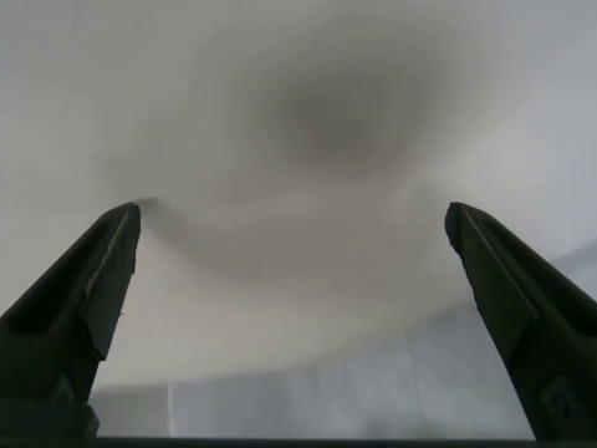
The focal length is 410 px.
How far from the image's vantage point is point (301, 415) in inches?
28.31

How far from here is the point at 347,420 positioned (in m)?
0.67

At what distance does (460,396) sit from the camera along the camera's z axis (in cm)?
59.4

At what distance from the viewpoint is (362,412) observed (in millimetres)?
663

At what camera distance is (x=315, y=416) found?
2.316ft

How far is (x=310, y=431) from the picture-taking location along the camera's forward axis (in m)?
0.71
